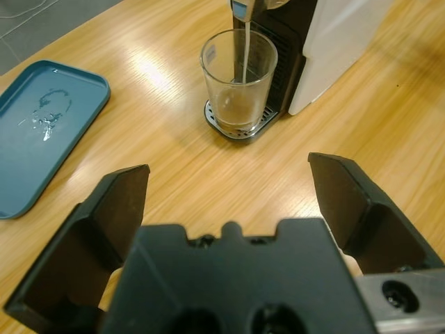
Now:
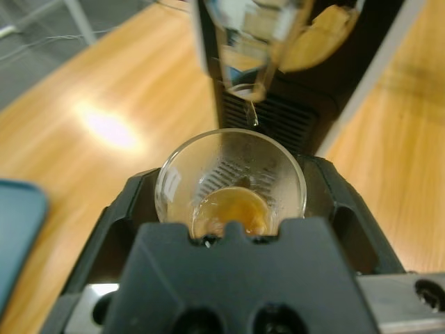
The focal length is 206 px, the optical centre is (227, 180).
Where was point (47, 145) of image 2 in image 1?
[113, 54]
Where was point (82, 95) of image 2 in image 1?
[142, 21]
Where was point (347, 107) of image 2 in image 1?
[305, 40]
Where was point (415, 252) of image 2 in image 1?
hidden
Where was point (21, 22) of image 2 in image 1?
out of view
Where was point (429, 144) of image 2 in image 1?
[411, 112]
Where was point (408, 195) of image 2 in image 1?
[370, 144]
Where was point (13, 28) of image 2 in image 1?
out of view
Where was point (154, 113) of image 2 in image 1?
[194, 44]
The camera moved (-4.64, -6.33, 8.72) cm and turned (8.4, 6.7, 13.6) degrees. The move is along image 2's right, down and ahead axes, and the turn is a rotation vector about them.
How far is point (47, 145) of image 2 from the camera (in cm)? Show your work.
In image 1: (113, 54)
Lens distortion: small
Corrected for the turn = (113, 54) rotated by (-8.4, -6.7, -13.6) degrees = (65, 116)
Parallax in y = 116 − 145 = -29 px
Pixels from centre = 116 − 180 = -64 px
Depth = (focal length × move down − pixels from centre × move ahead) ÷ parallax = (206 × (-6.33) − (-64) × 8.72) ÷ (-29) = (-1303.98 − (-558.08)) ÷ (-29) = -745.9 ÷ (-29) = 25.7 cm
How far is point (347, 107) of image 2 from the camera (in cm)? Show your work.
In image 1: (305, 40)
Lens distortion: small
Corrected for the turn = (305, 40) rotated by (-8.4, -6.7, -13.6) degrees = (246, 73)
Parallax in x = 246 − 347 = -101 px
Pixels from centre = 246 − 227 = 19 px
Depth = (focal length × move right − pixels from centre × move ahead) ÷ parallax = (206 × (-4.64) − 19 × 8.72) ÷ (-101) = (-955.84 − 165.68) ÷ (-101) = -1121.52 ÷ (-101) = 11.1 cm
